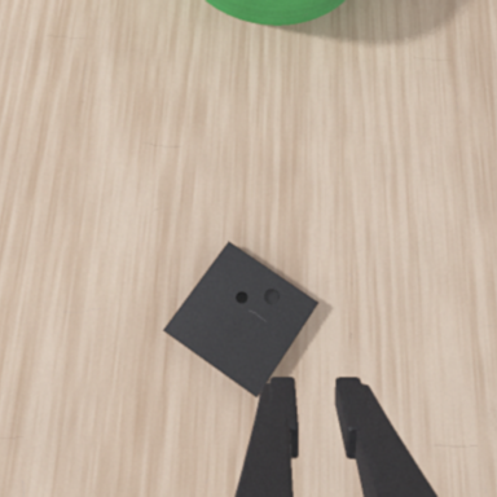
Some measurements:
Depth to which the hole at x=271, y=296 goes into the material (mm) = 3
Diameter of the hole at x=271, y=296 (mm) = 8
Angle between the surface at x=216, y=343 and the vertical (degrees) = 90
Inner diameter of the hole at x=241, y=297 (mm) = 7
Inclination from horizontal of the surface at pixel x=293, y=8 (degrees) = 80
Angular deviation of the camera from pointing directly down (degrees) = 13
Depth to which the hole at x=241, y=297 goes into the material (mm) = 8
